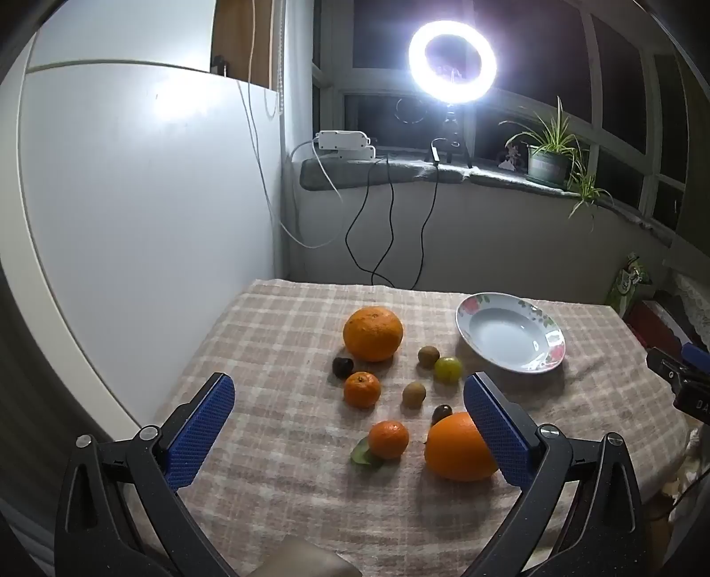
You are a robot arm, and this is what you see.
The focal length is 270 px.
Question: Checking: how far is the large orange at (373, 331) from the white floral plate at (506, 329)?
Answer: around 0.222 m

Question: Measured side to side, is the large orange at (373, 331) larger than 0.03 m? Yes or no?
Answer: yes

Question: Which sits in front relative to the camera, the large orange at (373, 331) or the cloth at (277, 473)?
Answer: the cloth

Question: Estimate how far from the lens the white floral plate is.
Answer: around 0.371 m

